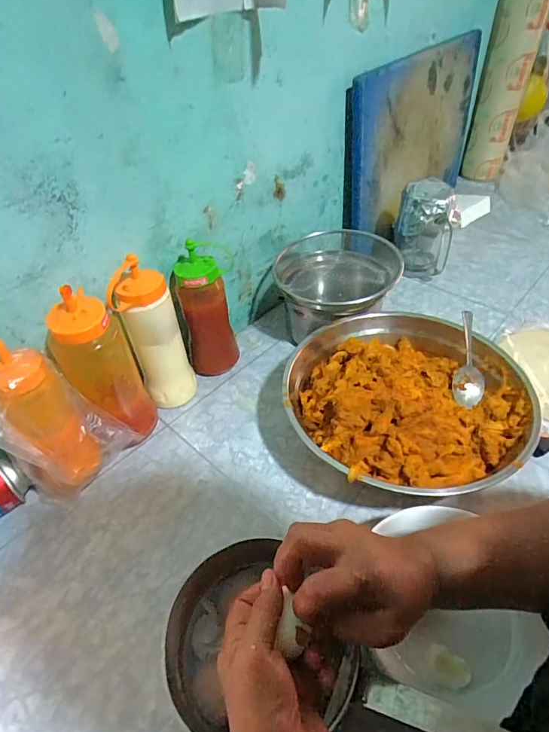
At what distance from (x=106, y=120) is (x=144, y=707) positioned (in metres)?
0.56

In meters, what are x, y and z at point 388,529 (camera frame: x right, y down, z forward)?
(0.112, 0.160, 0.413)

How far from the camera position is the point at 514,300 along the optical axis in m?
0.76

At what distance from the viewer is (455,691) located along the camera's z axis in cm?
34.6

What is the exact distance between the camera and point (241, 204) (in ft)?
2.03

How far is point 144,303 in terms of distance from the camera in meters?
0.51

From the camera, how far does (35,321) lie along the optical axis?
0.47 m

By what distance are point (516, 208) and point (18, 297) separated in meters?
1.03

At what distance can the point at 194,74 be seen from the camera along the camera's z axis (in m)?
0.48

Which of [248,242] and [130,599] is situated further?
[248,242]

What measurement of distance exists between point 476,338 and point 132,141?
1.618 ft

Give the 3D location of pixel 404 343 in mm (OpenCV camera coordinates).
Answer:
(189, -32, 614)

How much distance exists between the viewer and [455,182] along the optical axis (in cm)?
111.4

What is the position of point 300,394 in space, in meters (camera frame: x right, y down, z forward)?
(0.034, 0.037, 0.544)

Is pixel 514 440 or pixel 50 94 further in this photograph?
pixel 514 440

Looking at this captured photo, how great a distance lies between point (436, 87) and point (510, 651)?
0.92 metres

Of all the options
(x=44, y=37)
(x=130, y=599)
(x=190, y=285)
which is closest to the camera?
(x=44, y=37)

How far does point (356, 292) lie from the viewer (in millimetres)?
690

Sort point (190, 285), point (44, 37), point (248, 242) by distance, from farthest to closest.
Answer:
point (248, 242), point (190, 285), point (44, 37)

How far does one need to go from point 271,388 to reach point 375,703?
1.312 ft

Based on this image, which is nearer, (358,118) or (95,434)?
(95,434)

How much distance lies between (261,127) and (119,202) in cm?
23.4

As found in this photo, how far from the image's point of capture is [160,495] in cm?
50.9
